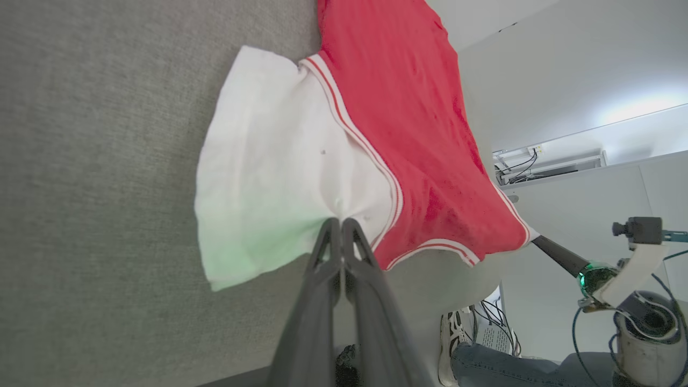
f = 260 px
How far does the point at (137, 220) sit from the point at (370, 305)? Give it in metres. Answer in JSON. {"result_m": 0.121}
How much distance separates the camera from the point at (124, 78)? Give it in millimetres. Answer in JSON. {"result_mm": 124}
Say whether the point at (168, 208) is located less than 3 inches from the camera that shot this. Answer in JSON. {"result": false}
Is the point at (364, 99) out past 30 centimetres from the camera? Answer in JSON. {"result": false}
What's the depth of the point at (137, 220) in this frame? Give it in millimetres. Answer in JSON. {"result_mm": 127}
